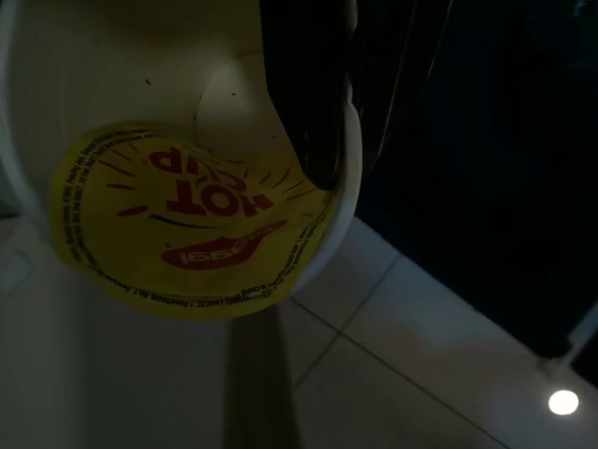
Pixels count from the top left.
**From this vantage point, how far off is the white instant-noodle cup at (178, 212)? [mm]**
about 116 millimeters

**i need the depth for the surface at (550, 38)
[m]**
about 0.630 meters

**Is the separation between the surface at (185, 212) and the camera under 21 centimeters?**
yes

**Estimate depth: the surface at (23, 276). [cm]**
about 70.3 centimeters

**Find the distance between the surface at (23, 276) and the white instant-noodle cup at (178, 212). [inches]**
about 29.6 inches

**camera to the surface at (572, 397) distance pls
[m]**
about 0.725 meters

